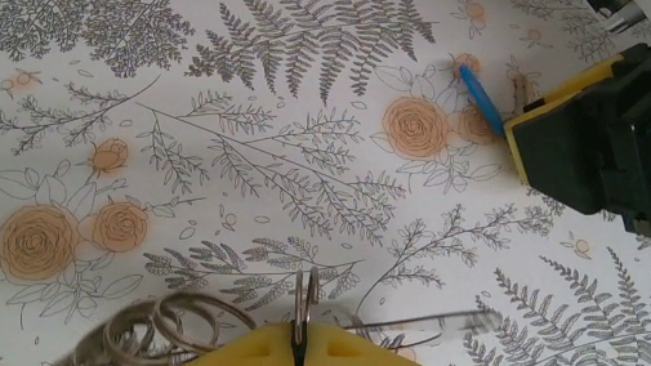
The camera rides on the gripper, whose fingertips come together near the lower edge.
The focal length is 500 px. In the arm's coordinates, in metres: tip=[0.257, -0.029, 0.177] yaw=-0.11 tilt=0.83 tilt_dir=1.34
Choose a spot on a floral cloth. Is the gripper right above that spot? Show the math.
Floral cloth: pixel (259, 23)
Spot straight below the gripper: (253, 357)
Gap right in the image ≈ 0.000 m
Gap up in the image ≈ 0.192 m
Image right, in the arm's axes = (cos(yaw), sin(yaw)) = (cos(-0.11), sin(-0.11)) = (0.994, -0.110)
Image up, in the arm's axes = (-sin(yaw), cos(yaw)) = (0.110, 0.994)
Move = gap right * image right + gap up * image up = 0.000 * (0.994, -0.110) + 0.192 * (0.110, 0.994) = (0.021, 0.191) m
Target = tip + move = (0.257, -0.029) + (0.021, 0.191) = (0.278, 0.162) m
Length of the move = sqrt(0.021^2 + 0.191^2) = 0.192 m
Lined up (within 0.02 m)? 0.192 >= 0.02, so no
